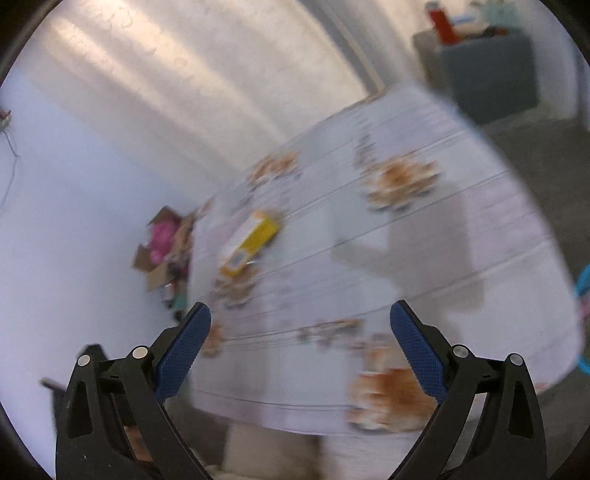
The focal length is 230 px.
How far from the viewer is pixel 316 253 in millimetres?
317

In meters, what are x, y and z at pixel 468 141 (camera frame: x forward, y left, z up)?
(0.227, -0.230, 0.145)

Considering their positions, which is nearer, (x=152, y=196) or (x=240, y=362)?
(x=240, y=362)

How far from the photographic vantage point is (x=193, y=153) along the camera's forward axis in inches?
41.31

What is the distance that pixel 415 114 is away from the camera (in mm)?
306

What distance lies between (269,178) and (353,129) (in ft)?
0.725

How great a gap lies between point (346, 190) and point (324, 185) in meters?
0.050

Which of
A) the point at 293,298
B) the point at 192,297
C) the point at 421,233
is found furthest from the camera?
the point at 192,297

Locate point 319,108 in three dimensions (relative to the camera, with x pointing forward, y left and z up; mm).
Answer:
(861, -76, 605)

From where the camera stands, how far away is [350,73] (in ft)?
2.435

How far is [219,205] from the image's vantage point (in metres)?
0.632

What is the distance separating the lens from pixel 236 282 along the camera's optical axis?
404 millimetres

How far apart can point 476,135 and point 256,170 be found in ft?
1.668

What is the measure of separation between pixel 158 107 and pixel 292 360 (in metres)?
1.190

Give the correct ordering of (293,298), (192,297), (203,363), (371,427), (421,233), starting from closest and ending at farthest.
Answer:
1. (371,427)
2. (421,233)
3. (293,298)
4. (203,363)
5. (192,297)

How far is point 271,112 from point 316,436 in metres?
1.077

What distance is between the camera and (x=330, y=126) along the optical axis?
442 mm

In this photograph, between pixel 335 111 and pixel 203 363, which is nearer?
pixel 203 363

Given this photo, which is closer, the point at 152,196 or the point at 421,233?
the point at 421,233

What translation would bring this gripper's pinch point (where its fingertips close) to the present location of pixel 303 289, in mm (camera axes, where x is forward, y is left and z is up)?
(173, -1, -21)

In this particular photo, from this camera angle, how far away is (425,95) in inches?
12.11

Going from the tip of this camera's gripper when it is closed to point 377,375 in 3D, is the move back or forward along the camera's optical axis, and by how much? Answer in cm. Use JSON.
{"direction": "forward", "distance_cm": 6.2}

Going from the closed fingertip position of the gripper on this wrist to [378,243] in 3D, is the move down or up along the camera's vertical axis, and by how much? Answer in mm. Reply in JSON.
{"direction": "up", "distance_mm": 40}

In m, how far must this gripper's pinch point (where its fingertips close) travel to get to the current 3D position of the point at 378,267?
0.147

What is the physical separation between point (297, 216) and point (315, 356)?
0.732 ft

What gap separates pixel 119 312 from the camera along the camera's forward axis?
1029 mm

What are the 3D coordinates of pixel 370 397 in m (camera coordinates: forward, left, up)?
(0.183, -0.068, -0.150)
